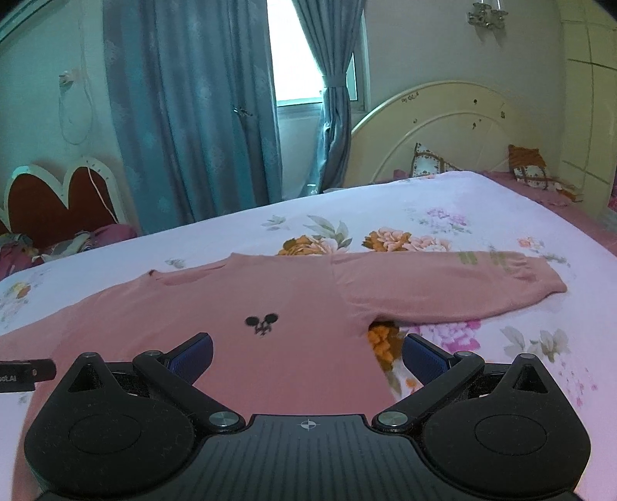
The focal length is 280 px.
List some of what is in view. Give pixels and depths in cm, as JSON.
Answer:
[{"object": "shirt", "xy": [216, 320], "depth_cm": 26.5}, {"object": "cream headboard", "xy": [436, 127], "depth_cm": 130.4}]

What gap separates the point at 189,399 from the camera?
64 mm

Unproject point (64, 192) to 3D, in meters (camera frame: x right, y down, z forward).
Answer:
(-1.333, -0.409, 1.157)

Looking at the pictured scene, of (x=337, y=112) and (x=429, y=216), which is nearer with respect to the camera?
(x=429, y=216)

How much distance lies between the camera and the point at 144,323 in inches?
10.39

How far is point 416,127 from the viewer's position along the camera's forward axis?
1.302 metres

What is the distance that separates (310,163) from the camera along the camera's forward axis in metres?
1.377

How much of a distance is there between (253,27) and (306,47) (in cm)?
27.3

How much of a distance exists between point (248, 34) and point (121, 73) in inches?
24.68

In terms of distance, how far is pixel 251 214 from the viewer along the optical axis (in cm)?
49.7

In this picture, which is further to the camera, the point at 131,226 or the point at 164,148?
the point at 131,226

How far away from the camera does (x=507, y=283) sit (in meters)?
0.272

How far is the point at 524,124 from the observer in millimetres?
1304

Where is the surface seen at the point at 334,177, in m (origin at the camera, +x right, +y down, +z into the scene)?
(0.143, -0.416, 1.318)

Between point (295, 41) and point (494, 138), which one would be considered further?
point (494, 138)

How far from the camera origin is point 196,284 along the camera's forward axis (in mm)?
319

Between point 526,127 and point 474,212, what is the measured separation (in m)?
1.681

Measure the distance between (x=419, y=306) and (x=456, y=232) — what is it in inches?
7.26
